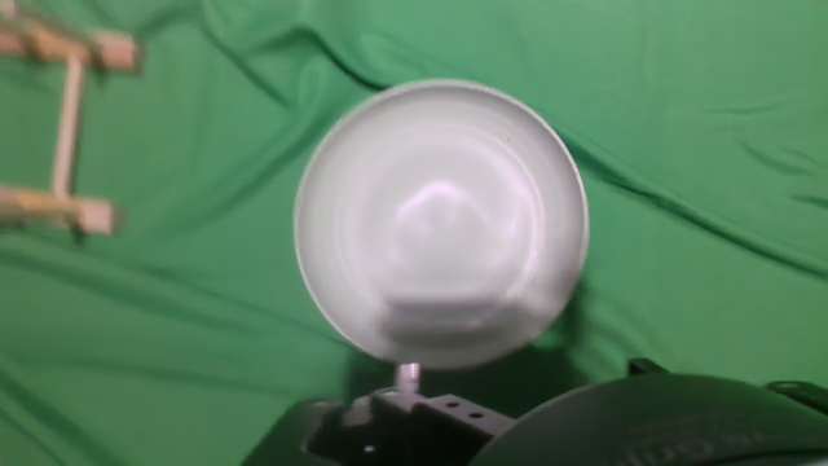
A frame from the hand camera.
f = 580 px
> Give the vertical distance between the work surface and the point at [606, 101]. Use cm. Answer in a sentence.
It's 0.0cm up.
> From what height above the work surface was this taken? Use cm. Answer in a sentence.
It's 41.8cm up.
